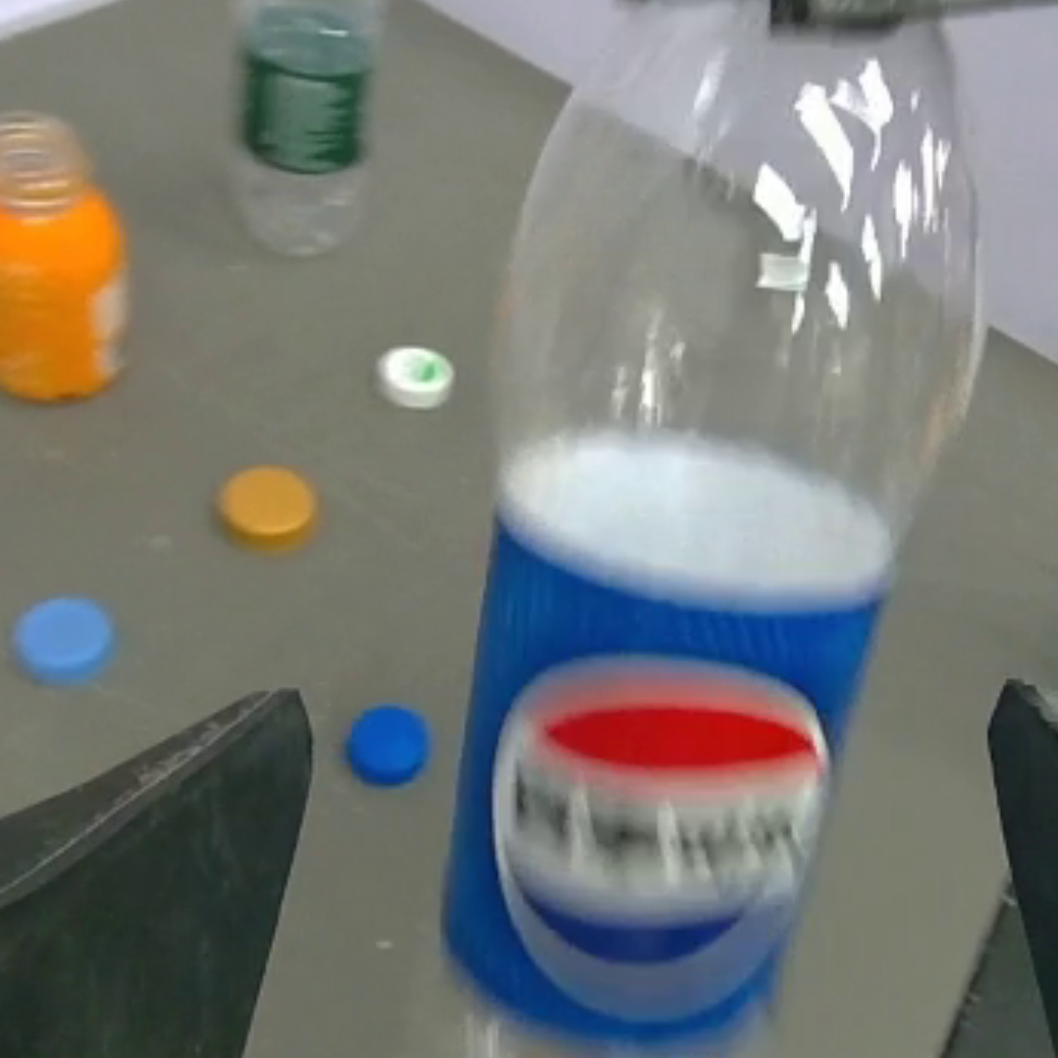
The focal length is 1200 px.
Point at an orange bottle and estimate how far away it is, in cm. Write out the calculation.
Location: (41, 243)
Edge pixels: (39, 117), (39, 399)
Apparent size = 399 - 117 = 282 px
Actual size ≈ 11.8 cm
Distance = focal length * actual size / apparent size = 1200 * 11.8 / 282 = 50.2 cm
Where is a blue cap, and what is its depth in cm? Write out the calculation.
Location: (65, 637)
Edge pixels: (13, 640), (114, 640)
Apparent size = 114 - 13 = 101 px
Actual size ≈ 3.6 cm
Distance = focal length * actual size / apparent size = 1200 * 3.6 / 101 = 42.8 cm
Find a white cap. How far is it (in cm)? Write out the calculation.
Location: (414, 377)
Edge pixels: (377, 377), (454, 377)
Apparent size = 454 - 377 = 77 px
Actual size ≈ 3.7 cm
Distance = focal length * actual size / apparent size = 1200 * 3.7 / 77 = 57.7 cm
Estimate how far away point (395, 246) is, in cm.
66.4
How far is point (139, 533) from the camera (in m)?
0.499
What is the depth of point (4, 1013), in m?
0.081
